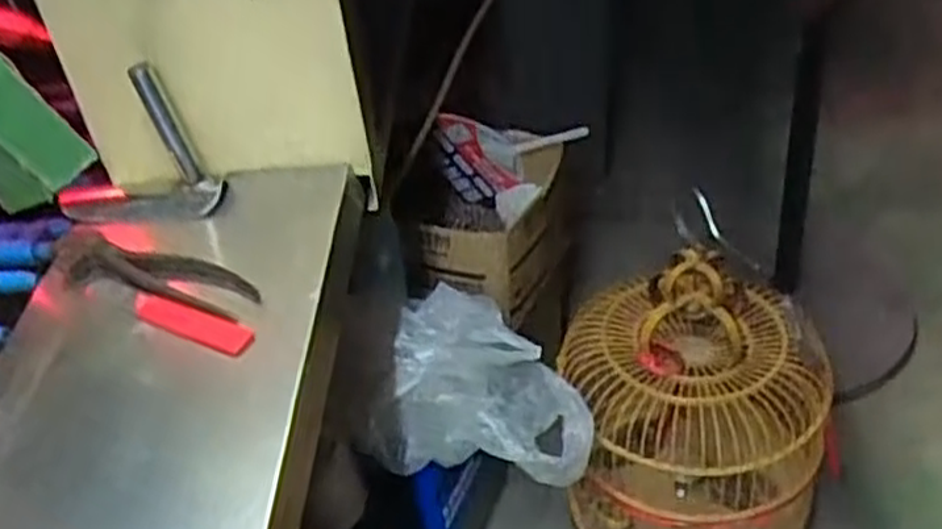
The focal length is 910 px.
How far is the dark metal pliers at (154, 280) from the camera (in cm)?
68.8
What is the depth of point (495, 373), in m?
0.93
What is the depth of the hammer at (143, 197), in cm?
74.9
